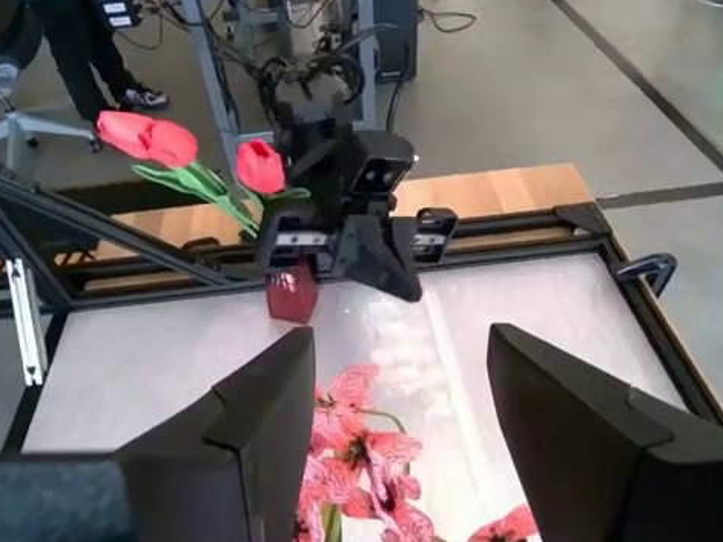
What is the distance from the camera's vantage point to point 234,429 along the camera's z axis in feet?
0.21

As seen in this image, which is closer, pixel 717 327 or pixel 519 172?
pixel 519 172

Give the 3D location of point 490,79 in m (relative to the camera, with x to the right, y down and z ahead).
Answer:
(0.668, -0.997, 2.594)

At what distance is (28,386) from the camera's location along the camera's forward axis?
23.04 inches

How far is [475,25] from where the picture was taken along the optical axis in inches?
119.69

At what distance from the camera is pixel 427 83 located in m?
2.61

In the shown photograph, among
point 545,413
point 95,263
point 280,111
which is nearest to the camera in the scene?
point 545,413

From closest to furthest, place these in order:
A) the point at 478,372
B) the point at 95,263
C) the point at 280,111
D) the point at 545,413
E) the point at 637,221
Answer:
1. the point at 545,413
2. the point at 280,111
3. the point at 478,372
4. the point at 95,263
5. the point at 637,221

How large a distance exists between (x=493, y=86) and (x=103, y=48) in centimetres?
182.4

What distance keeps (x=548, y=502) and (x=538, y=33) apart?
10.903ft

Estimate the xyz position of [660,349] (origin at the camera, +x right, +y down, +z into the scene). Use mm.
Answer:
(338, 88, 571)

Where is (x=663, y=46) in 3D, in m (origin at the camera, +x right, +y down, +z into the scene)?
(1.617, -1.200, 2.686)

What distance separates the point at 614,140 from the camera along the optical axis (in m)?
2.18

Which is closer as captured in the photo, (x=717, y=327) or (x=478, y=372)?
(x=478, y=372)

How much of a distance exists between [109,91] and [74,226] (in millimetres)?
2006

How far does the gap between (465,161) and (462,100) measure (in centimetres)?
50.6

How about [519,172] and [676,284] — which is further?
[676,284]

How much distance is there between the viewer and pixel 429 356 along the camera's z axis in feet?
1.92

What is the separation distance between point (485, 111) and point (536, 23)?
40.66 inches

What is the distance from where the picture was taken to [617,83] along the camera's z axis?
2.48m

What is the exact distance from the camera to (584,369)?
8.3 cm

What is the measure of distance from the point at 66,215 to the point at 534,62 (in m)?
2.70

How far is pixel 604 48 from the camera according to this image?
8.946 feet
